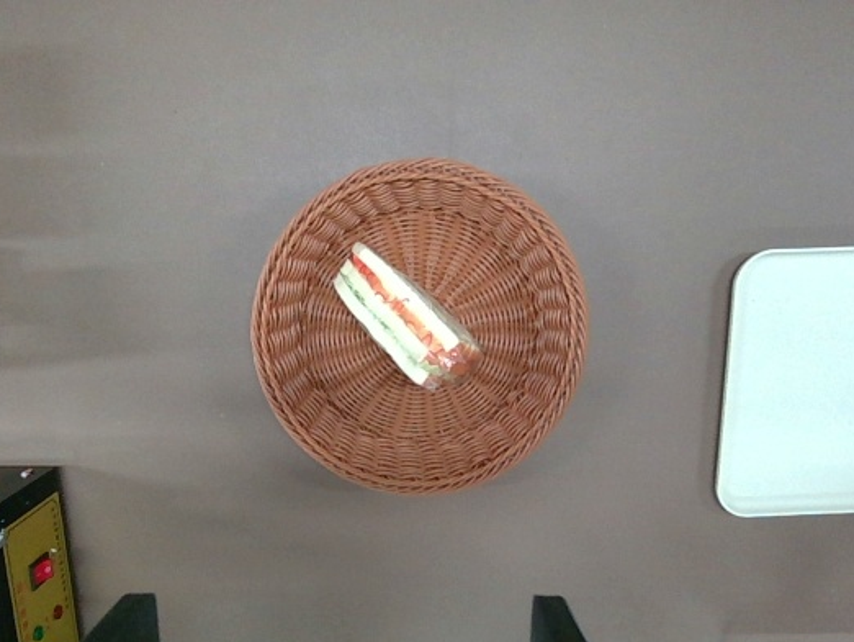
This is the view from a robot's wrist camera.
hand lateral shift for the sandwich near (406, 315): right 2 cm
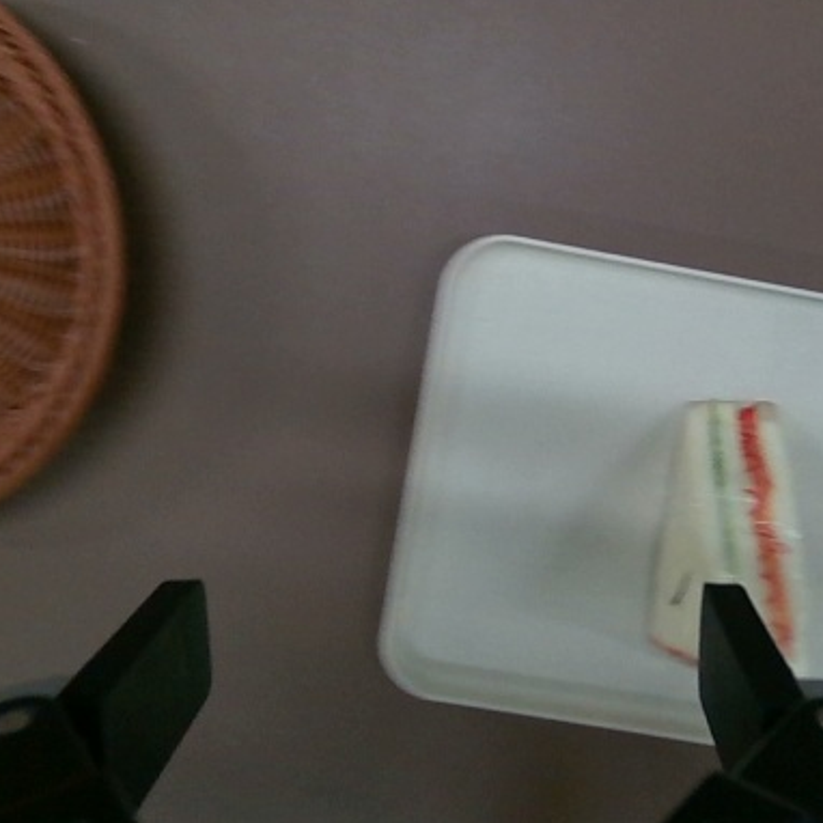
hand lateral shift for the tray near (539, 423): right 2 cm
